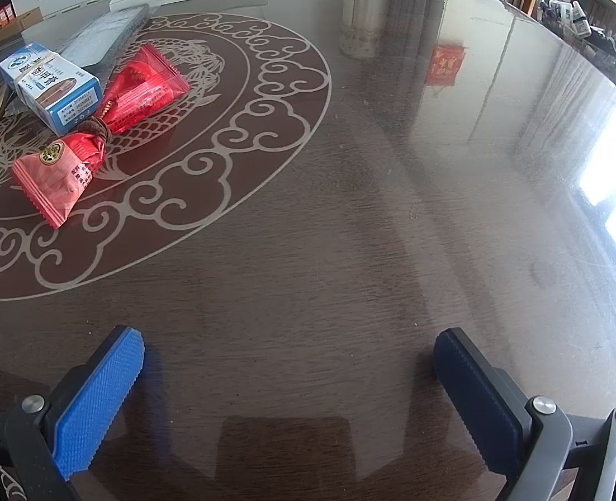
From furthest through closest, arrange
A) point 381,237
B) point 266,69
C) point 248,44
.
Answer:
point 248,44 > point 266,69 > point 381,237

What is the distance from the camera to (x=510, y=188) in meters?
0.167

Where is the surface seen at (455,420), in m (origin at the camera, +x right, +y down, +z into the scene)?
(0.053, 0.061, 0.104)

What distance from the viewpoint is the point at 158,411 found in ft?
0.329

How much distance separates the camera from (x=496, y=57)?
0.274 metres

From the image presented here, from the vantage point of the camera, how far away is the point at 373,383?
0.111 m

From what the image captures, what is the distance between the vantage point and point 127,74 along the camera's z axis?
16.3 cm

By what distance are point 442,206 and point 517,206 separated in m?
0.049

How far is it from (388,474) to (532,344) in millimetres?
80

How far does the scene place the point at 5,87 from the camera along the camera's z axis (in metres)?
0.195

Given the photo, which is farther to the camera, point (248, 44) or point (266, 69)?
point (248, 44)

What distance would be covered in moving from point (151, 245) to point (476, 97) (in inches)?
9.45

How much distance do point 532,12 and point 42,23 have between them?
83.90 inches

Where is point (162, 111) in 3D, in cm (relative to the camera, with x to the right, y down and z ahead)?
(-9.0, -8.6, 18.7)

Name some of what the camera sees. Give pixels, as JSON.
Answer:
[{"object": "dark glass-topped table", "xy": [392, 183]}]

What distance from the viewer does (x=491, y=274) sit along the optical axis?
137 millimetres

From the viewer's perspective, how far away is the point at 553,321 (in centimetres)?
12.5

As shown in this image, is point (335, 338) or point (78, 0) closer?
point (335, 338)
